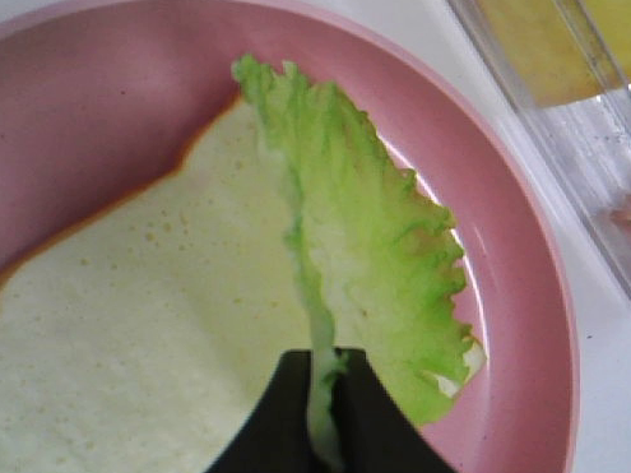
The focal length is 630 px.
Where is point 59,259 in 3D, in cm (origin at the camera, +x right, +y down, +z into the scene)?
(-6.0, 0.5, 14.8)

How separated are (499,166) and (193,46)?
96mm

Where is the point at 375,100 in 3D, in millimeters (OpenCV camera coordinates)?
(18, -41, 190)

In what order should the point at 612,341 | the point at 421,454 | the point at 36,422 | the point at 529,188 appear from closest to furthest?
the point at 421,454, the point at 36,422, the point at 529,188, the point at 612,341

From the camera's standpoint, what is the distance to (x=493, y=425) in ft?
0.69

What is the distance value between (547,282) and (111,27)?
0.15 m

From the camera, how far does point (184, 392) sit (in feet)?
0.51

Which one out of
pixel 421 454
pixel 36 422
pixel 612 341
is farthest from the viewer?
pixel 612 341

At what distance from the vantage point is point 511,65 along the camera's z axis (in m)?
0.22

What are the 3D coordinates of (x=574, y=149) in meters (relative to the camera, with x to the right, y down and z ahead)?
(0.090, -0.030, 0.220)

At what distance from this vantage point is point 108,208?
0.15 meters

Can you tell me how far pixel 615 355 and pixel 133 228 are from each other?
0.19 metres

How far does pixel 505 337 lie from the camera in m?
0.21

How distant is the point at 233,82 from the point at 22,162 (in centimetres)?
6.0

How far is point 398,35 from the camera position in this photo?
0.21 metres

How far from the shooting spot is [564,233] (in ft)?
0.78

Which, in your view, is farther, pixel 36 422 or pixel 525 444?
pixel 525 444

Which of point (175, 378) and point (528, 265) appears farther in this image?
point (528, 265)

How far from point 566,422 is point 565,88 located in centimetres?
10.6

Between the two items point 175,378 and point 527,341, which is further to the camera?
point 527,341

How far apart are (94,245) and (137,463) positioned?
0.05 metres

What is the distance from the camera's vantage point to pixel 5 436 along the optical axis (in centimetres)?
14.3

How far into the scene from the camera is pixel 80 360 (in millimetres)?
149
